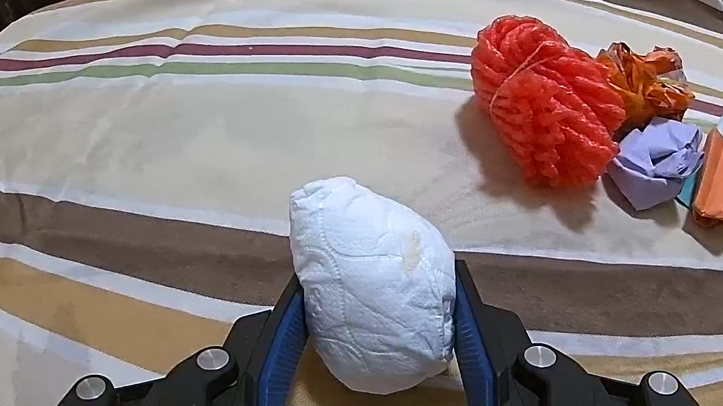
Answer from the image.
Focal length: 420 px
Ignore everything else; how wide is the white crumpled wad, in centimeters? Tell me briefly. About 3.8 centimetres across.
